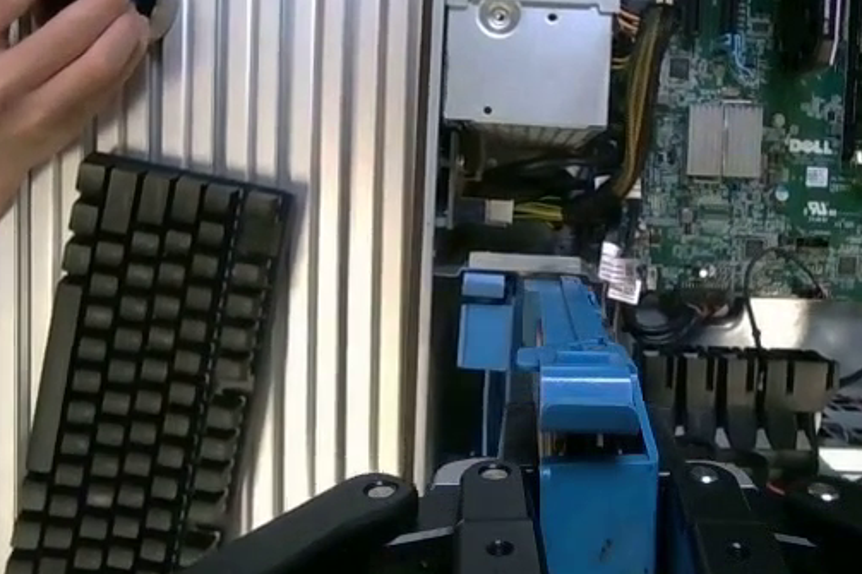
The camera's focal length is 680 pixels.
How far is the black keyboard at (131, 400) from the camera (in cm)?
39.4
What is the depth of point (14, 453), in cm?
43.2
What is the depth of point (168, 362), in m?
0.40
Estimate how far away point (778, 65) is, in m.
0.41
